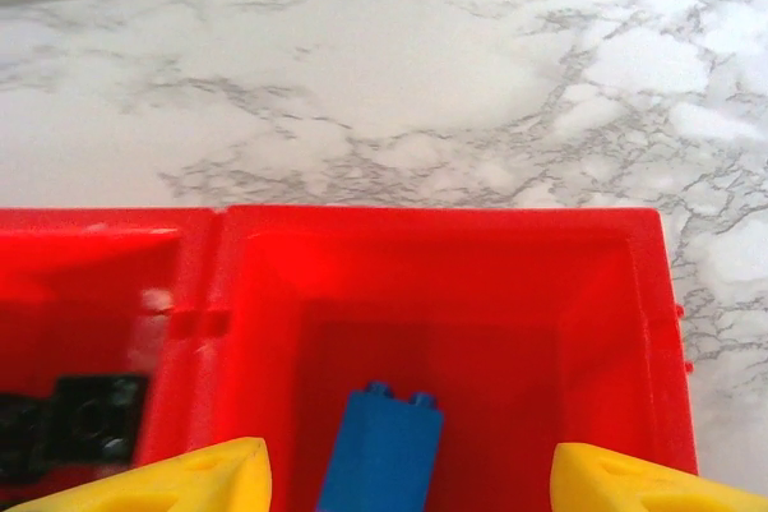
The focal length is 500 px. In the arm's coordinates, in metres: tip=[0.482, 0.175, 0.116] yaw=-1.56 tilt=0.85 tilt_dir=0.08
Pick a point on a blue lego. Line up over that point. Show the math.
Blue lego: pixel (382, 461)
Spot straight below the gripper: (426, 478)
Error right in the picture ≈ -0.014 m
Error up in the picture ≈ 0.005 m
Picture right, in the arm's axes = (cos(yaw), sin(yaw)) = (cos(-1.56), sin(-1.56)) = (0.011, -1.000)
Picture up, in the arm's axes = (-sin(yaw), cos(yaw)) = (1.000, 0.011)
Move = error right × picture right + error up × picture up = -0.014 × (0.011, -1.000) + 0.005 × (1.000, 0.011) = (0.005, 0.014) m
Goal = tip + move = (0.482, 0.175) + (0.005, 0.014) = (0.487, 0.189) m
Distance to move = √(0.005² + 0.014²) = 0.015 m
Lined up before the move (within 0.02 m)? 0.015 < 0.02, so yes
